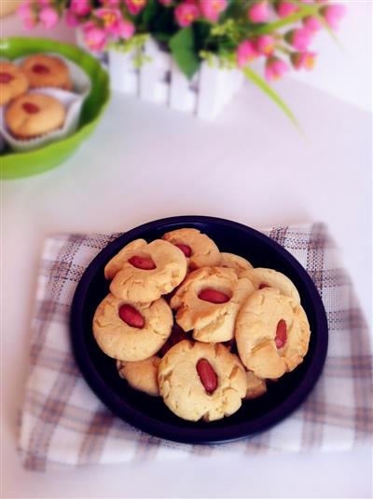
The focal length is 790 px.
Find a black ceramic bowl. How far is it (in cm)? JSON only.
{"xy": [155, 406], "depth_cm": 53.1}
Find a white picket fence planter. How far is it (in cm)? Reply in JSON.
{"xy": [172, 82], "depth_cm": 73.9}
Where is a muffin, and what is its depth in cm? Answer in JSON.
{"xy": [34, 115], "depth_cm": 68.5}
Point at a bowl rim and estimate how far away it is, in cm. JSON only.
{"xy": [169, 427], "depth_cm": 50.2}
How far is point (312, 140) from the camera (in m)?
0.763
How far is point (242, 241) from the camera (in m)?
0.603
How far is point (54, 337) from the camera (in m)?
0.564
